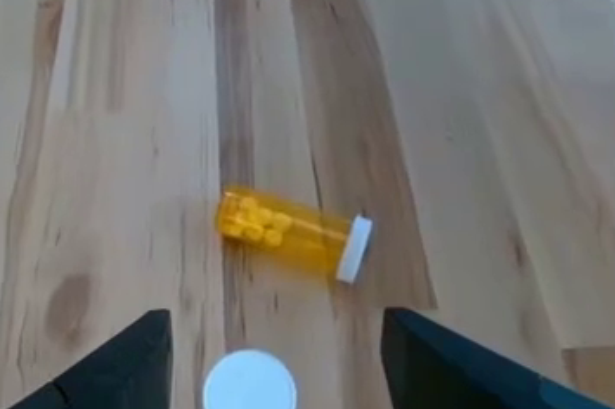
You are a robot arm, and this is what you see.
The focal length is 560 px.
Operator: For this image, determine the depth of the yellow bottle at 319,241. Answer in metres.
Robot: I'd estimate 0.23 m.
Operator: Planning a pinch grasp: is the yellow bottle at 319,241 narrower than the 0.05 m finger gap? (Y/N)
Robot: Y
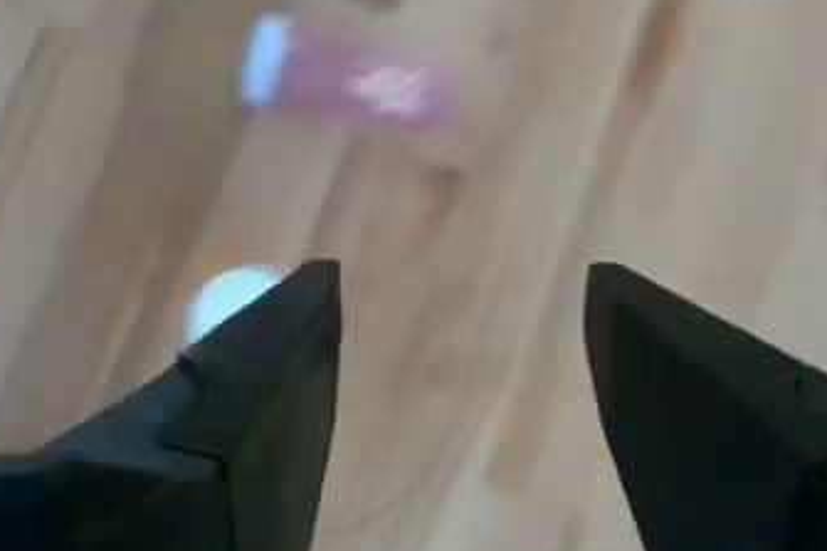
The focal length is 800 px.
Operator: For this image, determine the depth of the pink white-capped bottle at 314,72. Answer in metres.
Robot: I'd estimate 0.26 m.
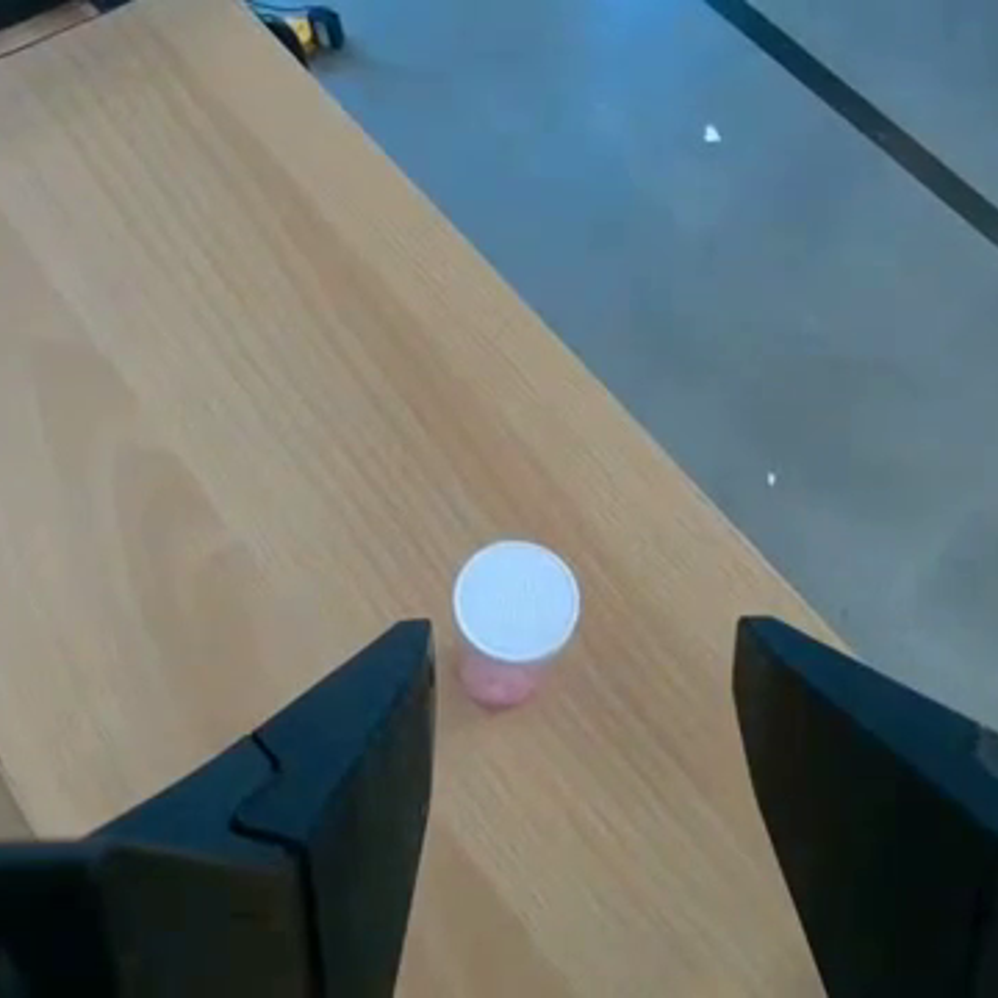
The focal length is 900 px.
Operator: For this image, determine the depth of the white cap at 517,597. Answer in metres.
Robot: I'd estimate 0.19 m.
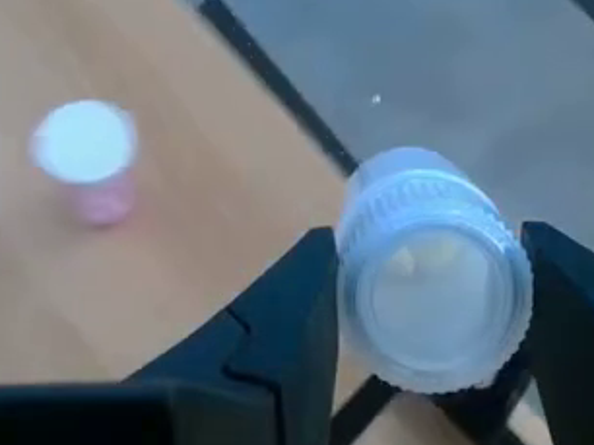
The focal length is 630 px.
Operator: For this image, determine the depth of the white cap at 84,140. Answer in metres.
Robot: I'd estimate 0.19 m.
